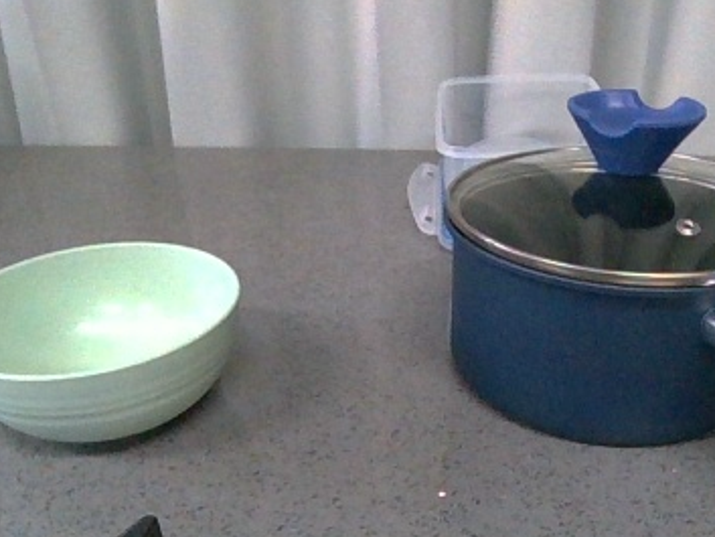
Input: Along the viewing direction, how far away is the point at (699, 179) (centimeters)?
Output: 39.6 centimeters
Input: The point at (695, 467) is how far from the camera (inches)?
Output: 13.3 inches
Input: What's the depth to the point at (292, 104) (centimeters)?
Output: 79.5 centimeters
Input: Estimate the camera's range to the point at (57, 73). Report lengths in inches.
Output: 30.9 inches
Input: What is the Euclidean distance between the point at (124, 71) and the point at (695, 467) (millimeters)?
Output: 651 millimeters
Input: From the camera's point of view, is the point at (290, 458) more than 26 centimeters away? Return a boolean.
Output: true
